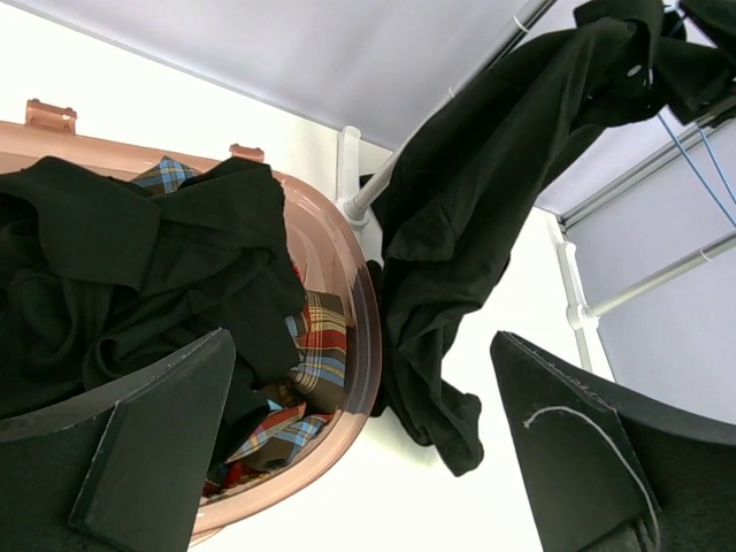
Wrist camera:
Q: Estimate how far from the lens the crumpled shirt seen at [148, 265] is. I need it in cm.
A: Roughly 30.6 centimeters.
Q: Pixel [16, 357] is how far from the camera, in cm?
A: Roughly 29.1 centimeters.
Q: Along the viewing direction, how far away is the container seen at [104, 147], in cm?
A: Roughly 41.5 centimeters.
